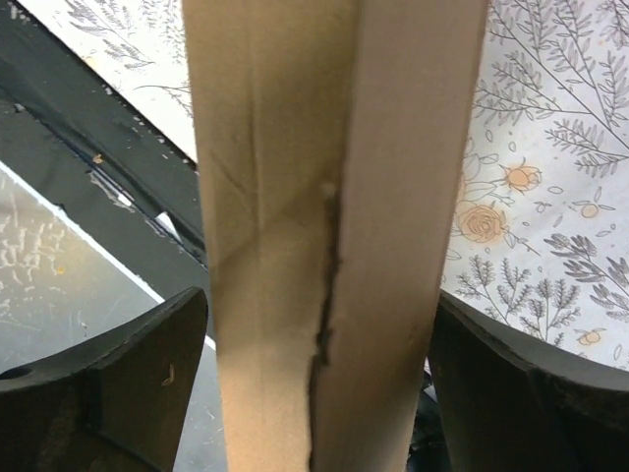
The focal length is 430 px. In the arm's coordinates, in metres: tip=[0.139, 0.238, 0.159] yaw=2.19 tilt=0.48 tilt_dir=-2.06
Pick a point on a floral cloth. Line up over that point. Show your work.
Floral cloth: at (587, 253)
Going straight down, the gripper lands at: (367, 170)
Gap right in the picture: about 0.146 m
Gap up in the picture: about -0.048 m
Picture right, in the arm's axes = (cos(yaw), sin(yaw)) = (cos(2.19), sin(2.19)) = (-0.580, 0.814)
Picture up, in the arm's axes = (-sin(yaw), cos(yaw)) = (-0.814, -0.580)
Move = gap right * picture right + gap up * picture up = 0.146 * (-0.580, 0.814) + (-0.048) * (-0.814, -0.580) = (-0.046, 0.147) m
Target = tip + move = (0.139, 0.238) + (-0.046, 0.147) = (0.093, 0.385) m
Length of the move = sqrt((-0.046)^2 + 0.147^2) = 0.154 m
Lined up already (within 0.02 m)? 0.154 >= 0.02, so no
